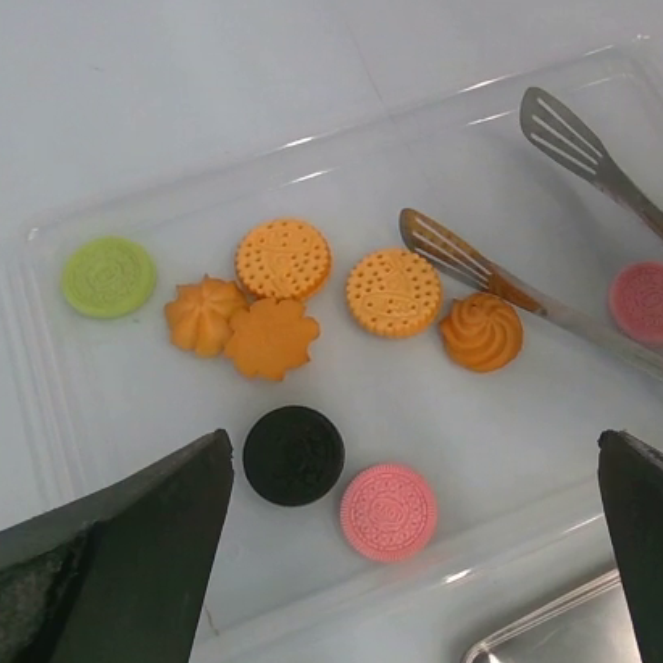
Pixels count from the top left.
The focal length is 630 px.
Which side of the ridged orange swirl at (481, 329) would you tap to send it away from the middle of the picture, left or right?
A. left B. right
A. left
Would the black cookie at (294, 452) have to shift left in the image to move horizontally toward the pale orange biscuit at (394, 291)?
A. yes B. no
B. no
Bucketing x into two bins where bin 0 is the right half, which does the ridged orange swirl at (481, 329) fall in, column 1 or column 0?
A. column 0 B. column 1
A. column 0
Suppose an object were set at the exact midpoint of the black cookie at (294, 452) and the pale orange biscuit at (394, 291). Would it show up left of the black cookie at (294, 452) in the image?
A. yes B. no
B. no
